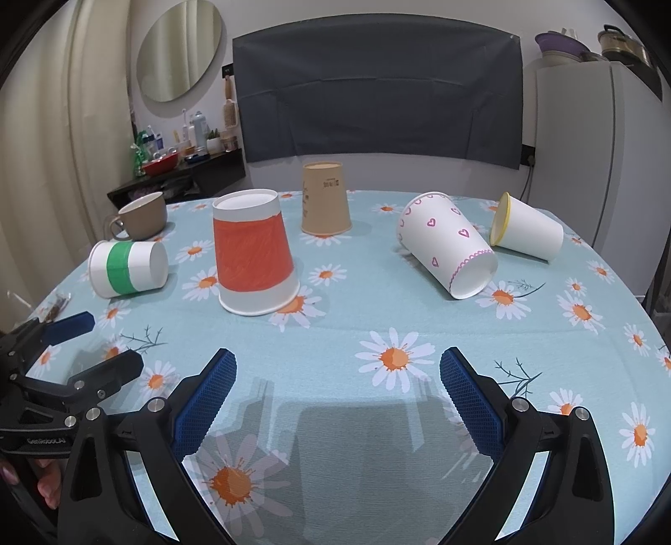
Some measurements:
Q1. Between the surface at [226, 232] and the surface at [282, 130], which is further from where the shot was taken?
A: the surface at [226, 232]
B: the surface at [282, 130]
A1. B

Q2. Between the surface at [478, 146] and the surface at [180, 399], which is further from where the shot was taken?
A: the surface at [180, 399]
B: the surface at [478, 146]
A2. B

Q3. Between the surface at [225, 450] and the surface at [174, 245], which is further from where the shot was taken?
A: the surface at [225, 450]
B: the surface at [174, 245]
A3. B

